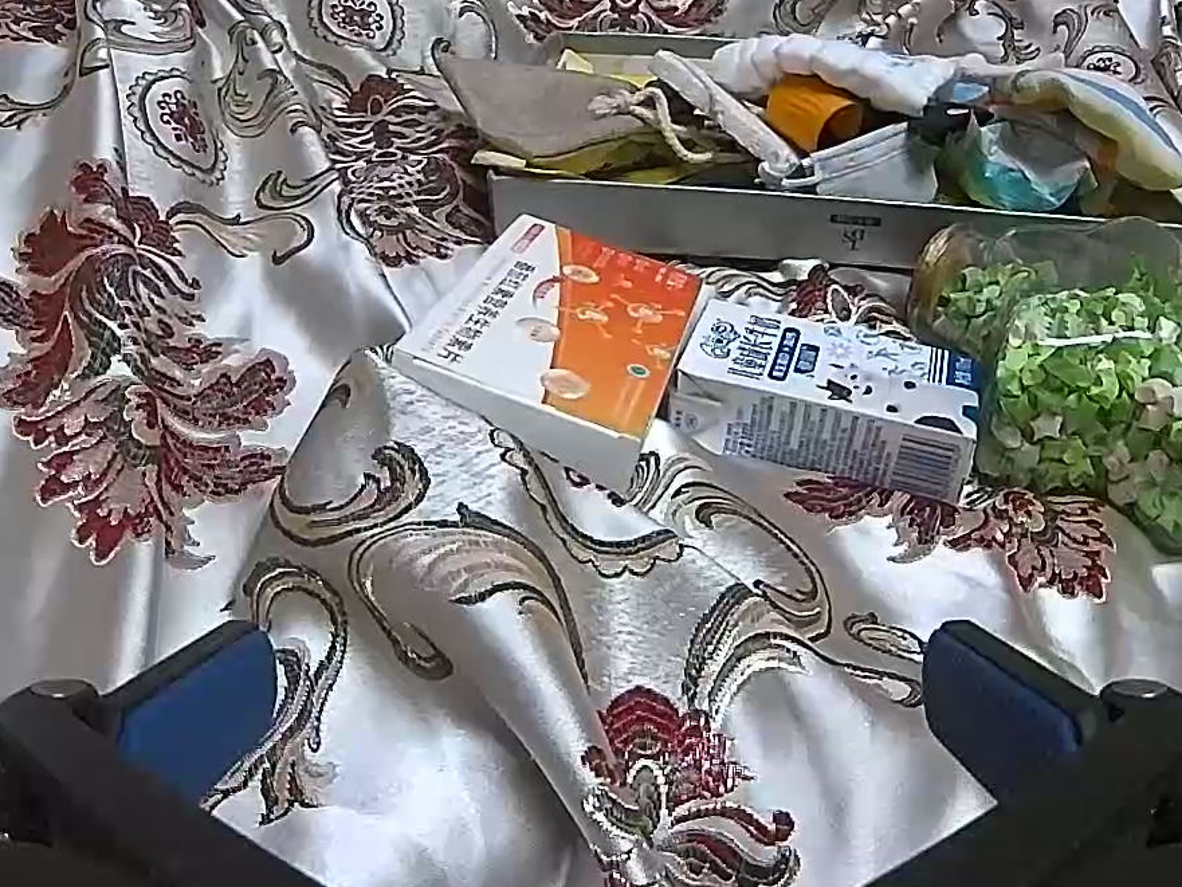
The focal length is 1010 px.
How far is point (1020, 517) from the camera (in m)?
0.33
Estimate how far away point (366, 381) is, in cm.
27.0
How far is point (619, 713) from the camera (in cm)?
20.2
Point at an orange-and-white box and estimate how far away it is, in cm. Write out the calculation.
Position in the image: (561, 338)
Opposite edges: (443, 299), (665, 386)
Span in pixels = √((665 - 443)² + (386 - 299)²) = 238 px
True span ≈ 7.4 cm
Depth = focal length × true span / span in pixels = 1010 × 7.4 / 238 = 31.4 cm
